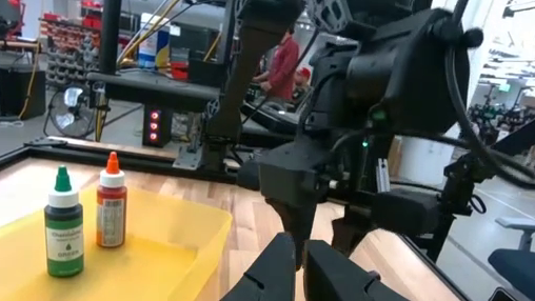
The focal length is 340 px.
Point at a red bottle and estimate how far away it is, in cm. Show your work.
Location: (113, 192)
Edges: (97, 199), (126, 199)
Span in pixels = 126 - 97 = 29 px
Real span ≈ 3.2 cm
Depth = focal length * real span / span in pixels = 340 * 3.2 / 29 = 37.5 cm
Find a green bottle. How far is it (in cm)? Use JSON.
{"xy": [63, 212], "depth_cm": 32.4}
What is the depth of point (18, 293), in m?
0.295
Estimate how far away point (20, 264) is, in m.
0.325
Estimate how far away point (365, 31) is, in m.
0.244
